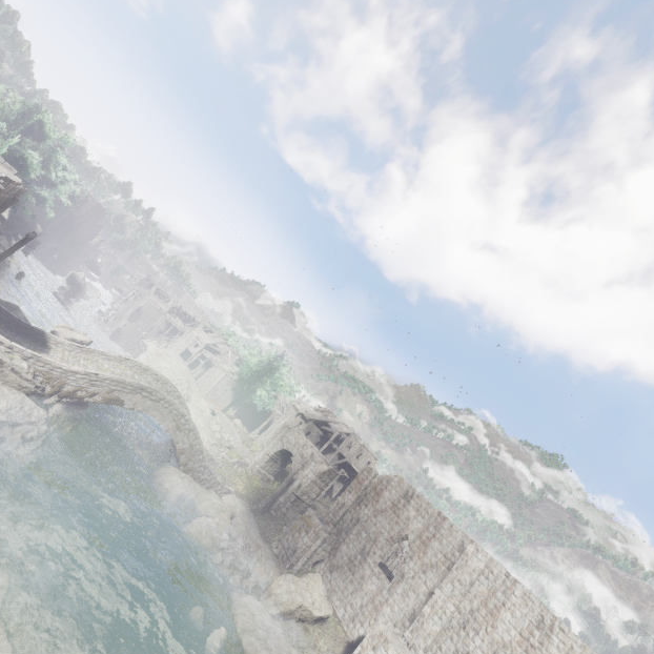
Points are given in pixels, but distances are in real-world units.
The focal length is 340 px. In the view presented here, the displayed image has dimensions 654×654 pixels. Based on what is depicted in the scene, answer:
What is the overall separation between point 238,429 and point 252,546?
23588 millimetres

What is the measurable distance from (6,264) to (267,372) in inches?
1273

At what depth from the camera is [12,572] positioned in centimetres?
1130

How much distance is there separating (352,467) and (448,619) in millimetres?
24523

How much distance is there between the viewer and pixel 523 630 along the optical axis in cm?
1784

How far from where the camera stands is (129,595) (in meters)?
14.6

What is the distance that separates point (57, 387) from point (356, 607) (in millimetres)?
23128

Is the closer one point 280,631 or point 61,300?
point 280,631

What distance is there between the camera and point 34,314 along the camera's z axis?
30312 mm

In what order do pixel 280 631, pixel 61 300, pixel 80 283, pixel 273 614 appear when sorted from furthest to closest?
1. pixel 80 283
2. pixel 61 300
3. pixel 273 614
4. pixel 280 631

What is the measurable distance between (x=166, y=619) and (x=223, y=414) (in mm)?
34303

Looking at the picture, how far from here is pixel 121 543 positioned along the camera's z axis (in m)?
16.6

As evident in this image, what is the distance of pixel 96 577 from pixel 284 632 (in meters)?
10.6

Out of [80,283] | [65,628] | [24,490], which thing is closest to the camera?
[65,628]

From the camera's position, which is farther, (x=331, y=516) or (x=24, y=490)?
(x=331, y=516)

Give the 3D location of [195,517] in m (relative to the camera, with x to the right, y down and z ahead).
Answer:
(-9.03, 13.04, 23.08)

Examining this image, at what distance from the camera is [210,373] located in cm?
5940

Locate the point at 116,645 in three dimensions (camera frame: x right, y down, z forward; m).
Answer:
(-7.70, 11.60, 12.38)

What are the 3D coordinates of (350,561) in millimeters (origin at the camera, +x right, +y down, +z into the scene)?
(1698, 17142, 24660)

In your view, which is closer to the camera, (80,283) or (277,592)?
(277,592)

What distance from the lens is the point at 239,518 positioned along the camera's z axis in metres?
25.5

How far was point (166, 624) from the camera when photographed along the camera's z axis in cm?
1469

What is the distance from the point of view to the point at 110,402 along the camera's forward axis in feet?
67.7
